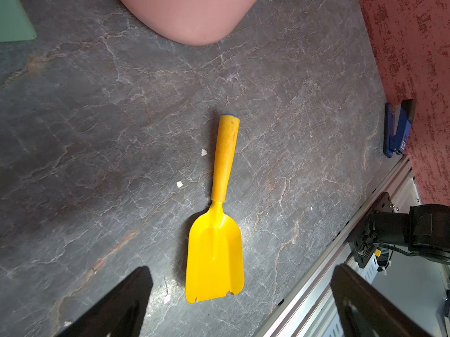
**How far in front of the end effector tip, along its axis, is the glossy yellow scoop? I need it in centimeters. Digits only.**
8.4

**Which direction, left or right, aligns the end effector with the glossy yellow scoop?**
left

